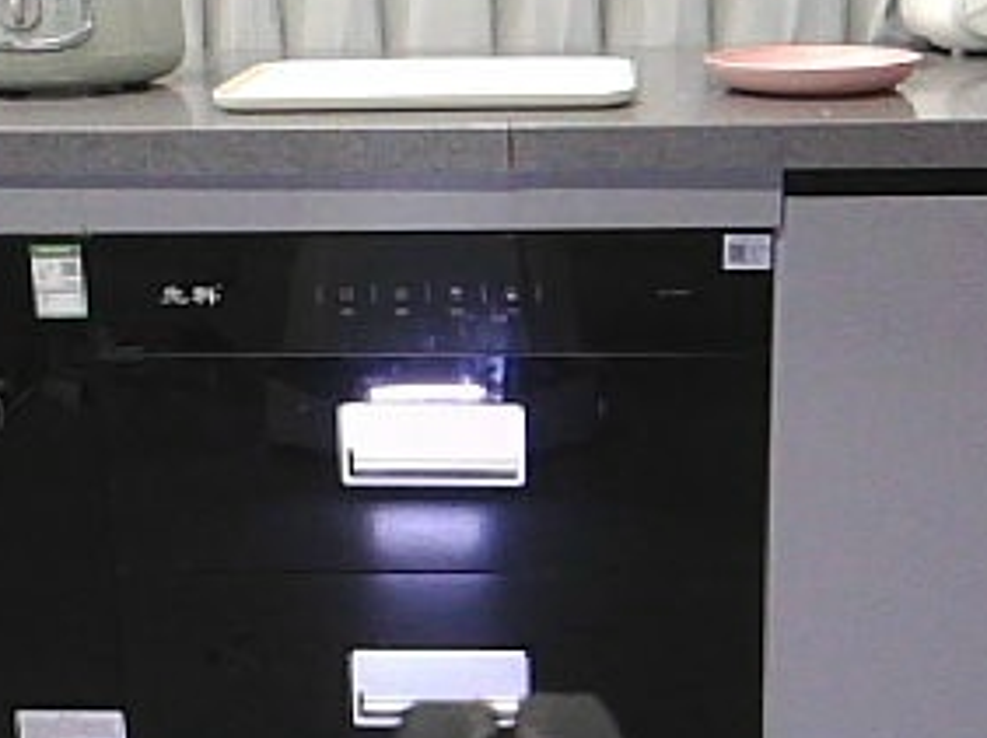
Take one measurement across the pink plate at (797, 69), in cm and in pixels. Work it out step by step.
True size ≈ 18.0 cm
Endpoints: (708, 69), (915, 69)
Apparent size = 915 − 708 = 207 px
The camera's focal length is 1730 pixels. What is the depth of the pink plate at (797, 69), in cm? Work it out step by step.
Depth = focal length × true size / apparent size = 1730 × 18.0 / 207 = 150.4 cm
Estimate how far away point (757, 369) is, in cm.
147.0
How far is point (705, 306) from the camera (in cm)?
145.5
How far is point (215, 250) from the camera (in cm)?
146.6
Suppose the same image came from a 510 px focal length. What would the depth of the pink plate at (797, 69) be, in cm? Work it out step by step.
Depth = focal length × true size / apparent size = 510 × 18.0 / 207 = 44.3 cm
